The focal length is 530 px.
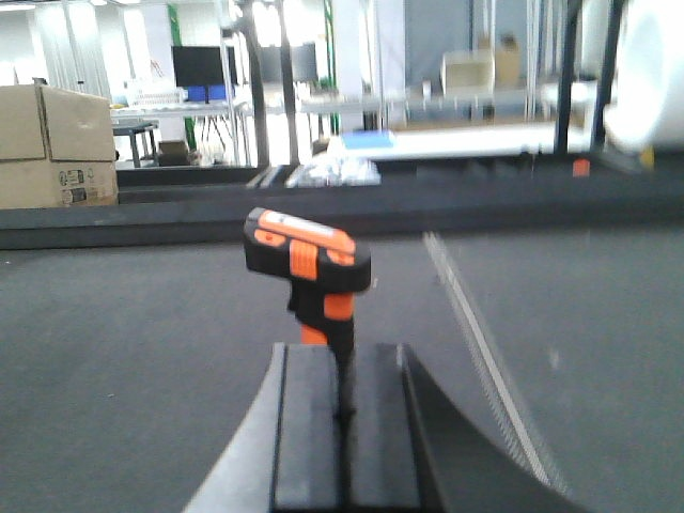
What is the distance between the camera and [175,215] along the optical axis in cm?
95.6

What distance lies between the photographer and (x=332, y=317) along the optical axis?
0.433 metres

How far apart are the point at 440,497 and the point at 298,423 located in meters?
0.026

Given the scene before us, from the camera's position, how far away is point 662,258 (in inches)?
31.30

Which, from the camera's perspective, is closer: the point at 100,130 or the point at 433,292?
the point at 433,292

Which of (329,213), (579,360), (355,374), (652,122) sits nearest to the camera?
(355,374)

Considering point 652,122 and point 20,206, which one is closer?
point 20,206

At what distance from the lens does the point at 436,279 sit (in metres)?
0.761

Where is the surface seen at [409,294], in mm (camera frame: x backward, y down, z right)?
(-714, 69, 92)

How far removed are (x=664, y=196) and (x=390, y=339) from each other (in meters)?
0.633

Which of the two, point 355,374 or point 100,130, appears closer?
point 355,374

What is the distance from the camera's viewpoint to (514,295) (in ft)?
2.287

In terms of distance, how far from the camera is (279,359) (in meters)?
0.104

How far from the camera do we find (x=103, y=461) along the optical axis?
1.403ft

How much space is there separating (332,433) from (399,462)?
11 millimetres

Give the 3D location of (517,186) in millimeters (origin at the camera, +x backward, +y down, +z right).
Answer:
(-937, -100, 309)

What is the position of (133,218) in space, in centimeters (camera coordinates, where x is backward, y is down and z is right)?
(-95.8, -4.5, -37.3)

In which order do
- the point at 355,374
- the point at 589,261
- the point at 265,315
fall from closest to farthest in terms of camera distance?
the point at 355,374 → the point at 265,315 → the point at 589,261

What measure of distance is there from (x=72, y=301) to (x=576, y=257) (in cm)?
73.8

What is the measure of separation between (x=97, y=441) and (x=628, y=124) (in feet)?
5.134

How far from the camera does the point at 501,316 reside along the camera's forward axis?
0.640 metres

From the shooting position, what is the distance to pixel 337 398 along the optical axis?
0.094 metres

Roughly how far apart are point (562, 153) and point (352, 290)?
1.615 metres
